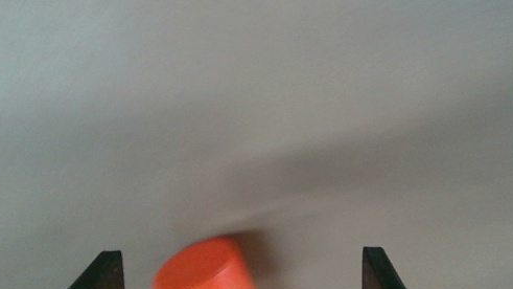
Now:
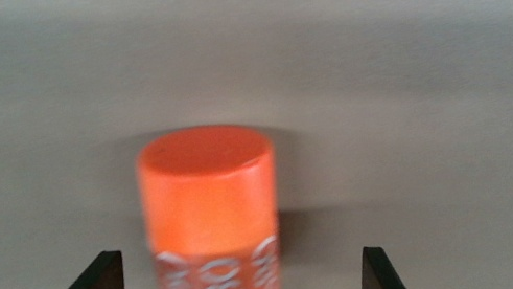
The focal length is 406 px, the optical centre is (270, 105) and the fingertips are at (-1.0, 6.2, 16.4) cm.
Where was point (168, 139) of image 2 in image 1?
[169, 265]
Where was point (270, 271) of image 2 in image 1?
out of view
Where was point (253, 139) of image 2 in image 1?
[221, 250]
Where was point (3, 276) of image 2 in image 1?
out of view
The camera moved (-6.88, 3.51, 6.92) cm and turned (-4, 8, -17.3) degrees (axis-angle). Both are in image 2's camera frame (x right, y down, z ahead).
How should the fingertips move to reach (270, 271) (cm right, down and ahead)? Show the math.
Match in image 1: out of view, so can't triangulate
Depth by eye ~ 14.5 cm
Right of the camera = (x - centre x) * depth / focal length = (270 - 270) * 14.5 / 406 = 0.0 cm
Down from the camera = (y - centre y) * depth / focal length = (271 - 105) * 14.5 / 406 = 5.9 cm
From the fingertips = (right, down, depth) - fingertips = (0.0, 5.9, 14.5) - (-1.0, 6.2, 16.4) = (1.0, -0.3, -1.9) cm
Would the fingertips close on that exact spot? yes
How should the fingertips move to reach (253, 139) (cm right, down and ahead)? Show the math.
Match in image 1: (221, 250)
Lens distortion: small
Without the rotation = (221, 250) rotated by (4, -8, 17.3) degrees = (127, 194)
Parallax in x = 127 - 253 = -126 px
Pixels from centre = 127 - 270 = -143 px
Depth = (focal length * move right - pixels from centre * move ahead) / parallax = (406 * (-6.88) - (-143) * 6.92) / (-126) = (-2793.28 - (-989.56)) / (-126) = -1803.72 / (-126) = 14.3 cm
Right of the camera = (x - centre x) * depth / focal length = (253 - 270) * 14.3 / 406 = -0.6 cm
Down from the camera = (y - centre y) * depth / focal length = (139 - 105) * 14.3 / 406 = 1.2 cm
From the fingertips = (right, down, depth) - fingertips = (-0.6, 1.2, 14.3) - (-1.0, 6.2, 16.4) = (0.4, -5.0, -2.1) cm
Would the fingertips close on that exact spot? no
